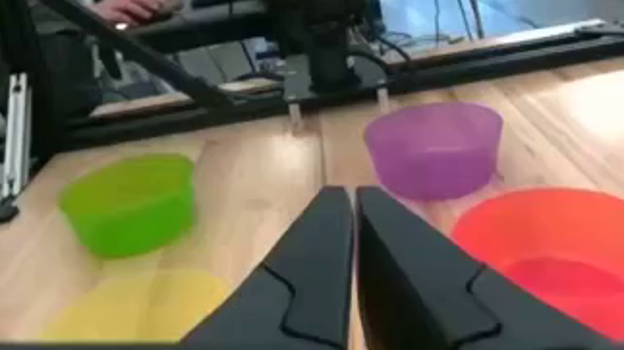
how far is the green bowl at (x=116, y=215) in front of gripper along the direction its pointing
34.0 cm more.

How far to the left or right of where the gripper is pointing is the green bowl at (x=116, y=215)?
Should be 15.7 cm to the left.

